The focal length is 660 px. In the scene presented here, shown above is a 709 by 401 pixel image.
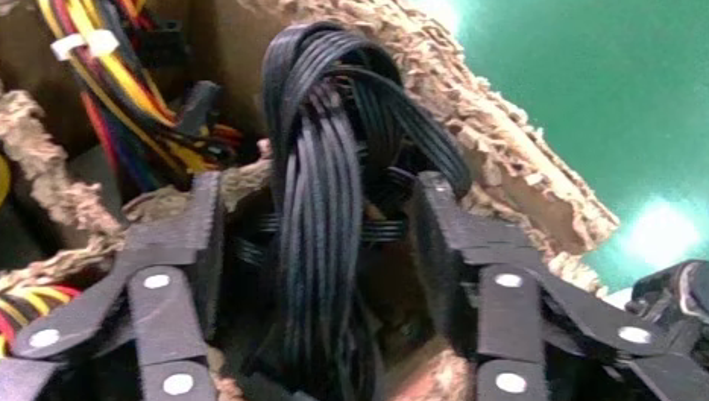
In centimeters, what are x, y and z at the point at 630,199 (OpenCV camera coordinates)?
(59.7, -0.3, 153.1)

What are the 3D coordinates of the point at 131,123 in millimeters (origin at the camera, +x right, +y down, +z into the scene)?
(-58, -20, 165)

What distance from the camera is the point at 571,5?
5.613 ft

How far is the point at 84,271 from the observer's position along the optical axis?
6.69 inches

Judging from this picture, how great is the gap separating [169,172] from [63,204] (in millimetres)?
31

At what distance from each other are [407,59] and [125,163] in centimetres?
9.1

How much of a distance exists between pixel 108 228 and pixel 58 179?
2.3 cm

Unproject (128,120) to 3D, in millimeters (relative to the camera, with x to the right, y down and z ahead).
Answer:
(-58, -21, 164)

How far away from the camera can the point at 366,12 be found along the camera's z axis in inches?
8.20

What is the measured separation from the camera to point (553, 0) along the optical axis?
5.567 ft

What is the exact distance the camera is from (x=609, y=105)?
63.82 inches

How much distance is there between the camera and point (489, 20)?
160.2 cm

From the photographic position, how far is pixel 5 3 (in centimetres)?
18.8

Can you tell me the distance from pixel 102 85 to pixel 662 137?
5.487ft

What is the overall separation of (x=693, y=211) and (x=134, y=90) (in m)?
1.627

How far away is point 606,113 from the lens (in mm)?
1610

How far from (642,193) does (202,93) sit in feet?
4.993

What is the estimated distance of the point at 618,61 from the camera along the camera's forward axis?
1686mm
